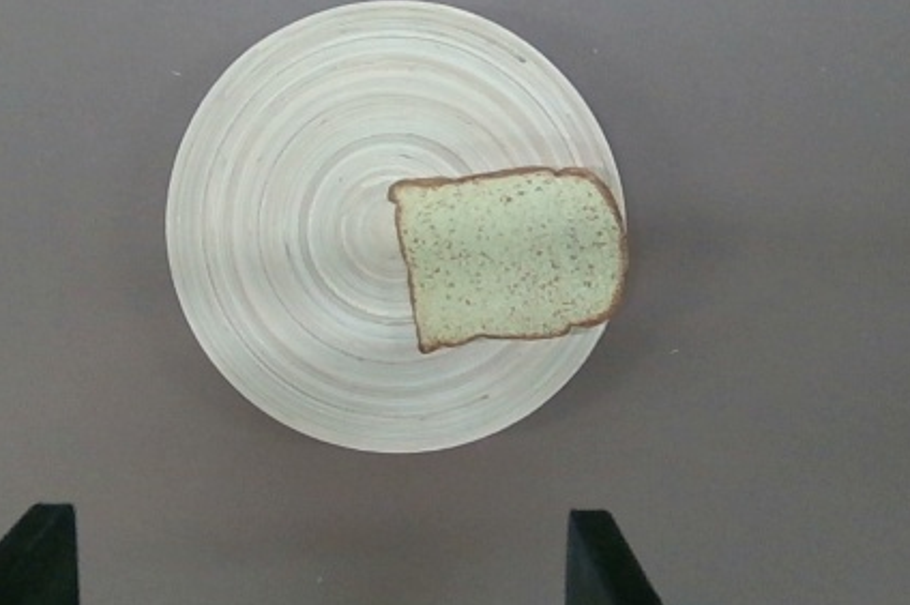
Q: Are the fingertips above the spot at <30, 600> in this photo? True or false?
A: true
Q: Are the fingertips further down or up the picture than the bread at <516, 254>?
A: down
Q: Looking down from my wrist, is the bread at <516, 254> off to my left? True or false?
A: false
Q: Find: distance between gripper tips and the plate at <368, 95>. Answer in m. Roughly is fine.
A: about 0.40 meters
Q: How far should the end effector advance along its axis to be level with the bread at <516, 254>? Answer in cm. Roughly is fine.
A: about 36 centimeters
